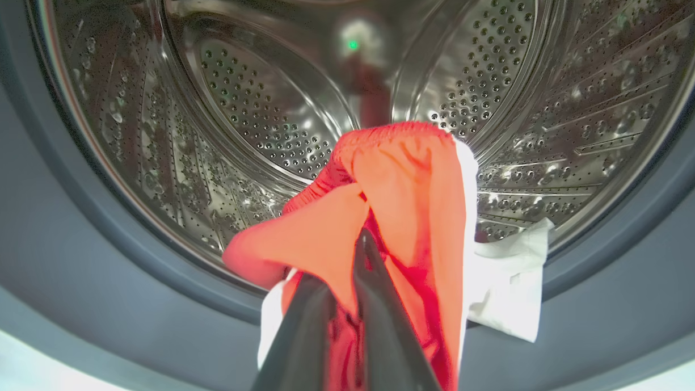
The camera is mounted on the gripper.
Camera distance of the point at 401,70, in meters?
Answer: 0.361
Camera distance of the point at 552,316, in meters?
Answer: 0.163
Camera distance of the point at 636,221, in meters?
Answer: 0.140
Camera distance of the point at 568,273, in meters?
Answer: 0.165
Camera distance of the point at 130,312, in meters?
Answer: 0.137
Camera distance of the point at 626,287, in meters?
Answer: 0.135
